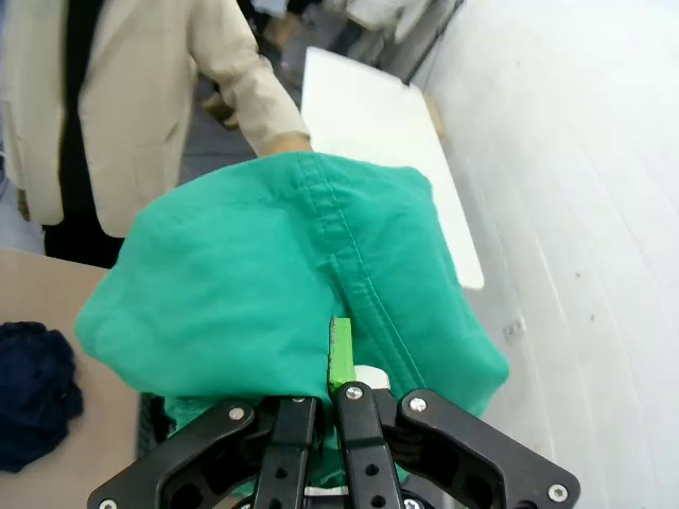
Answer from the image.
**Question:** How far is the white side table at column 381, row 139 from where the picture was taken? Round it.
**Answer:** 4ft.

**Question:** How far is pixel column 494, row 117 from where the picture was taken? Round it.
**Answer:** 6ft.

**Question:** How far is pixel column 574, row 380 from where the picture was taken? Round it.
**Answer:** 4ft.

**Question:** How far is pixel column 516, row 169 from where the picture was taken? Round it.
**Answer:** 6ft.

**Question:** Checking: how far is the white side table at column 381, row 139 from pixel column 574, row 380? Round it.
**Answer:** 4ft.

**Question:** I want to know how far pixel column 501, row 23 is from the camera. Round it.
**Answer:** 6ft.

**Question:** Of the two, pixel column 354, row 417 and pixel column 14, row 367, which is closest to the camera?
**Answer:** Pixel column 354, row 417.

